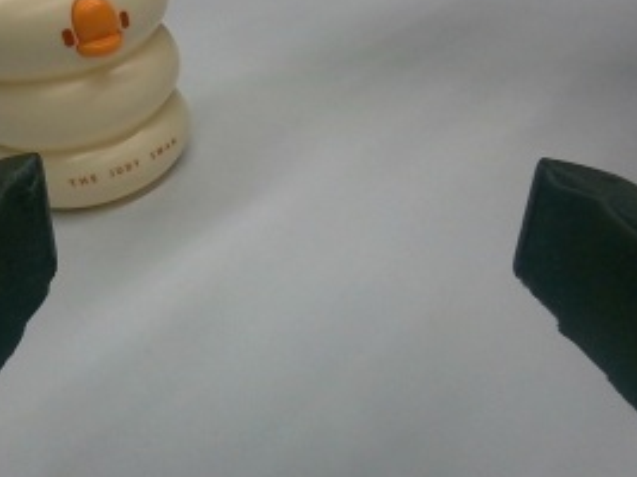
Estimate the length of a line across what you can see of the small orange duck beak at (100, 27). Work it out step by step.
Actual size ≈ 1.7 cm
Edge pixels: (73, 18), (120, 35)
Apparent size = √((120 − 73)² + (35 − 18)²) = 50 px
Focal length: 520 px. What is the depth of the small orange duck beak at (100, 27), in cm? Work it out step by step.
Distance = focal length × actual size ÷ apparent size = 520 × 1.7 ÷ 50 = 17.7 cm
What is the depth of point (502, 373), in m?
0.161
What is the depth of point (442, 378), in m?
0.161
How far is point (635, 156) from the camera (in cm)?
24.4
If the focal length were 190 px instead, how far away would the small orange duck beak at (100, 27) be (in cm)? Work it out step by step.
Distance = focal length × actual size ÷ apparent size = 190 × 1.7 ÷ 50 = 6.5 cm
